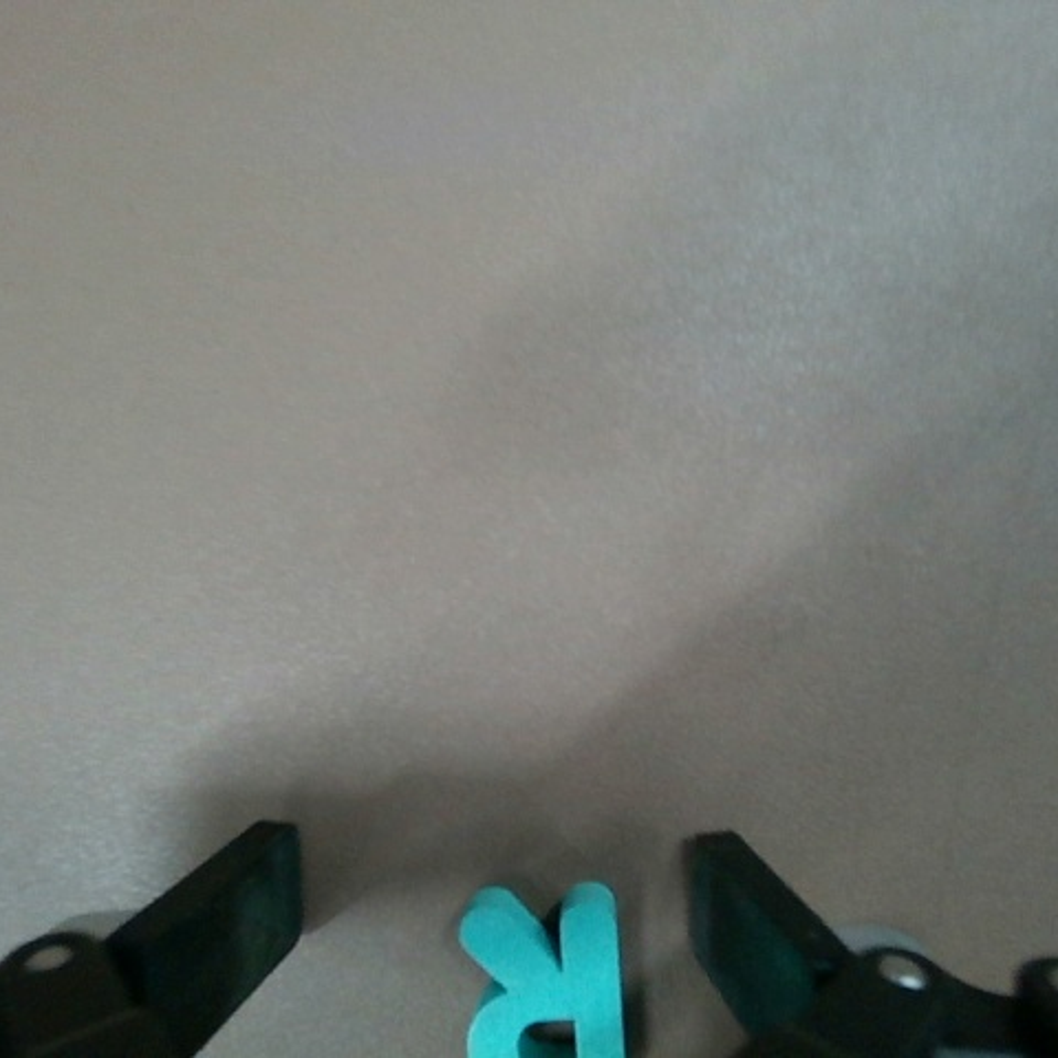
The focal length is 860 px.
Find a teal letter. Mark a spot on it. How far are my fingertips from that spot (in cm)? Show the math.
Where the fingertips would meet: pixel (499, 861), depth ~ 16.4 cm
Teal letter: pixel (538, 986), depth ~ 13.6 cm
Forward = object depth - fingertip depth = 13.6 - 16.4 = -2.8 cm
Right of the fingertips ~ 0.8 cm
Down from the fingertips ~ 0.9 cm
Total distance = sqrt(forward**2 + right**2 + down**2) = sqrt((-2.8)**2 + 0.8**2 + 0.9**2) = 3.0 cm
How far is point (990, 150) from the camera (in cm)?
14.7
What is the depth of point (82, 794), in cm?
14.6
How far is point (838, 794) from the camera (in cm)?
14.3
